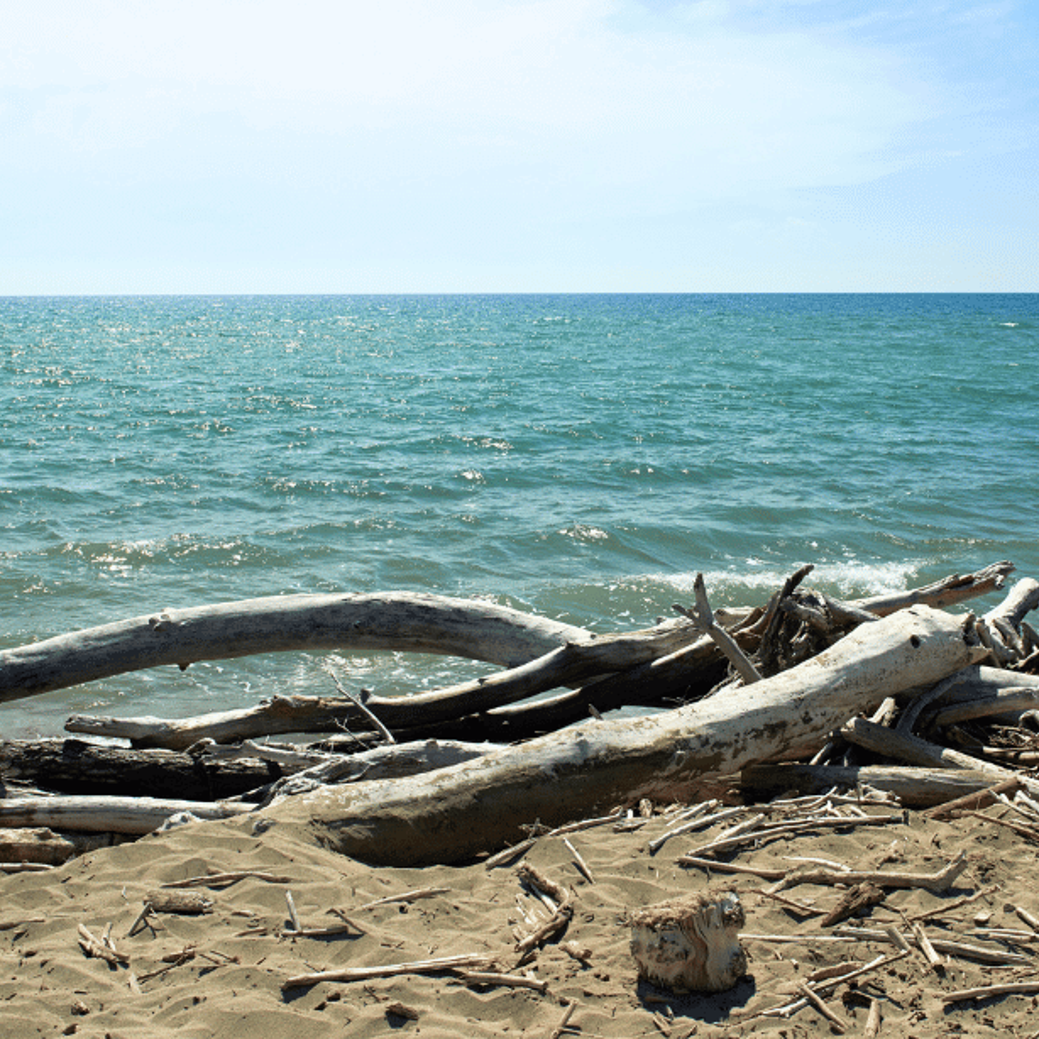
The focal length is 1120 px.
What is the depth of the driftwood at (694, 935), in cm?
298.4
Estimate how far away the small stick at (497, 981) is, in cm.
307.6
